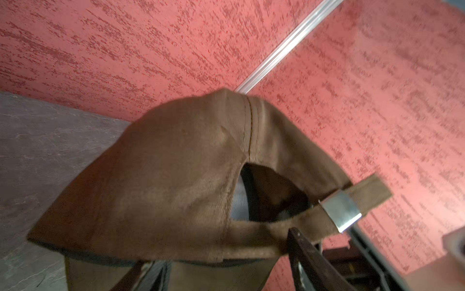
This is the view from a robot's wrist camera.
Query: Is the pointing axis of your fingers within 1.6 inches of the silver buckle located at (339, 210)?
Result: No.
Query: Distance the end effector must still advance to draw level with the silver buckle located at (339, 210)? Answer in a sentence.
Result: I'd say 0.6 inches.
